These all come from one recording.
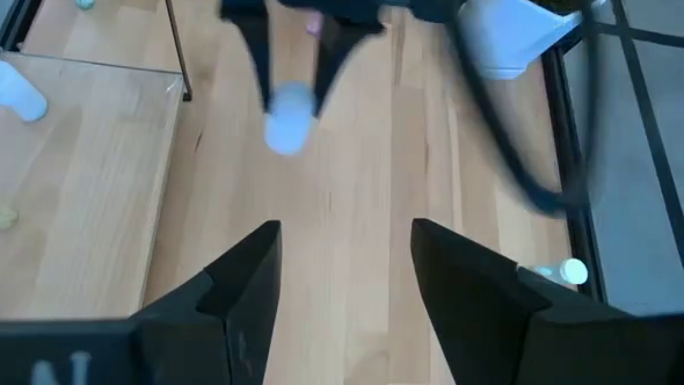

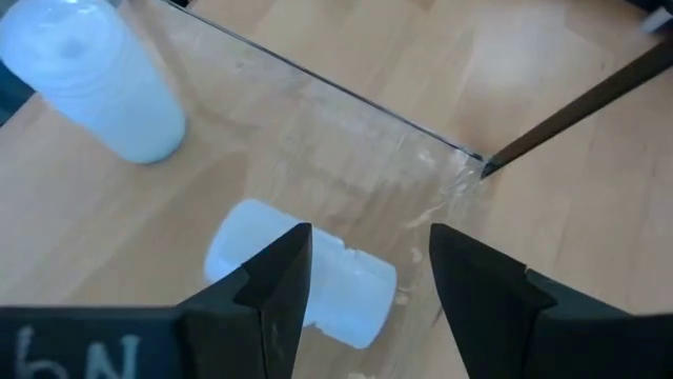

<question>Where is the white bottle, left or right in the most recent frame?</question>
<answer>left</answer>
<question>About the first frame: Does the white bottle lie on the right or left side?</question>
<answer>left</answer>
